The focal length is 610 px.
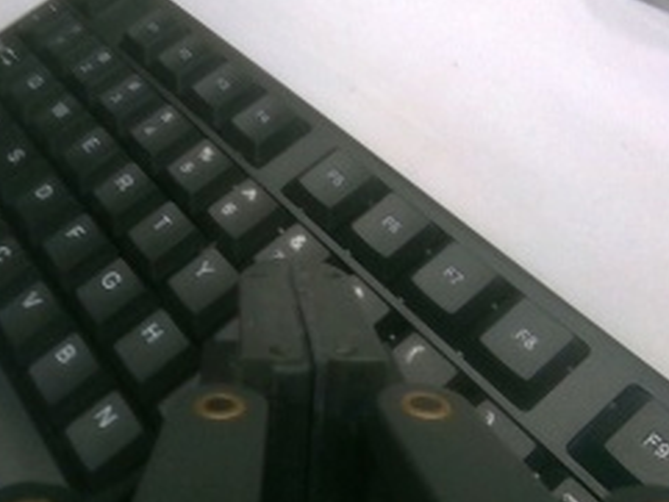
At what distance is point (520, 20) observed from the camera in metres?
0.210

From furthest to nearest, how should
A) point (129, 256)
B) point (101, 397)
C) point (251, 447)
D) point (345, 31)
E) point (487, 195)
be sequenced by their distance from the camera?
point (345, 31) → point (487, 195) → point (129, 256) → point (101, 397) → point (251, 447)

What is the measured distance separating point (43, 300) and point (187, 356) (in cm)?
4.2

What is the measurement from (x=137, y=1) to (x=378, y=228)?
0.125 m

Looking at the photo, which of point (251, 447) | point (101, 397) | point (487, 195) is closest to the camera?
point (251, 447)

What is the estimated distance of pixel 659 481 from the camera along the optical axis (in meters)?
0.114

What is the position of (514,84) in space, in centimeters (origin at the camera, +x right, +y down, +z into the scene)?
(5.3, -5.1, 19.6)

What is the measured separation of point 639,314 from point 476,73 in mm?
88

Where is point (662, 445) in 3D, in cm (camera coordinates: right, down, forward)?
(5.8, 3.5, 11.7)

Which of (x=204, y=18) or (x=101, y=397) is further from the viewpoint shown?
(x=204, y=18)

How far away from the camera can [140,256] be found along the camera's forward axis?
0.146 meters

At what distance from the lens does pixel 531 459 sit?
0.385 feet

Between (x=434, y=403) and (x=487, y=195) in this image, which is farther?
(x=487, y=195)

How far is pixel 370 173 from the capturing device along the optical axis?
152 mm

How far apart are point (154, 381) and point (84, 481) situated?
0.025 metres

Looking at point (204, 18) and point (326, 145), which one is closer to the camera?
point (326, 145)

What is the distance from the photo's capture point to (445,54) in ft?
0.670

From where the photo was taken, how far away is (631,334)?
15.3 centimetres

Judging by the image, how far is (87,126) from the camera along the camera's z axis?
6.65 inches

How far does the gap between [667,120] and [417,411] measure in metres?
0.153

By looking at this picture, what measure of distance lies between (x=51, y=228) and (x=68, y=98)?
4.6 centimetres

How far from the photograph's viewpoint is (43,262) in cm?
14.9

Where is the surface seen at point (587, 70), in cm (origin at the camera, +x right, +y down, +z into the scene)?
(7.4, -5.4, 19.7)
